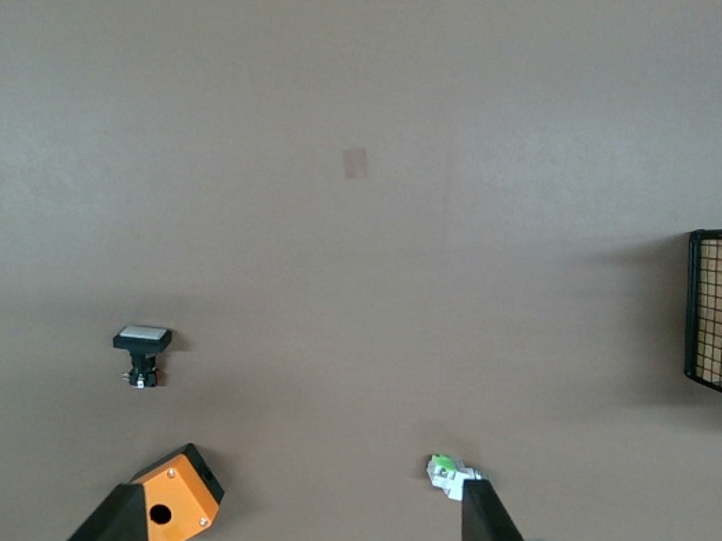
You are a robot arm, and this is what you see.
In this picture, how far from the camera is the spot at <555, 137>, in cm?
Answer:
55.5 centimetres.
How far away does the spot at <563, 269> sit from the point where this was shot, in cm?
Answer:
56.7 centimetres.
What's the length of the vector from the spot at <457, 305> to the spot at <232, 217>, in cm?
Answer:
25.2 centimetres.
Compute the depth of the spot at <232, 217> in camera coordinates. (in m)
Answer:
0.549 metres.
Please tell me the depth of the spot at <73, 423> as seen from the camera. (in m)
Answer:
0.561 metres.
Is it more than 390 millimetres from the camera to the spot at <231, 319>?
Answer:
Yes.
